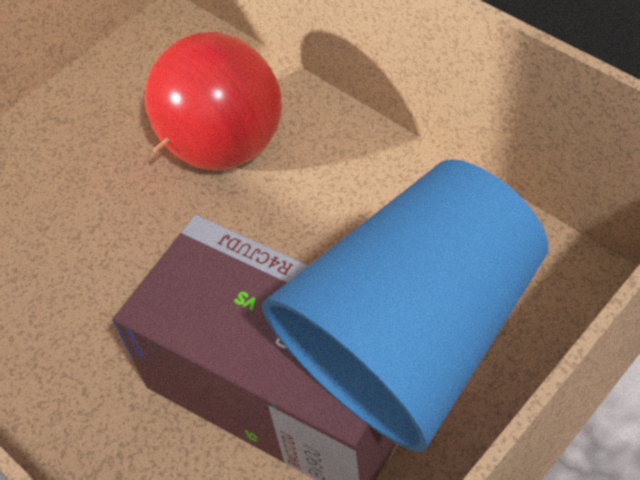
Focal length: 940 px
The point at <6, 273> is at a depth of 52.6 cm.
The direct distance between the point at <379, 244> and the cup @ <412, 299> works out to 2.6 cm.
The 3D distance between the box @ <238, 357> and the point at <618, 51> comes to 63.3 cm.
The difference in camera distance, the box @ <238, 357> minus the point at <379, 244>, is 6.6 cm.
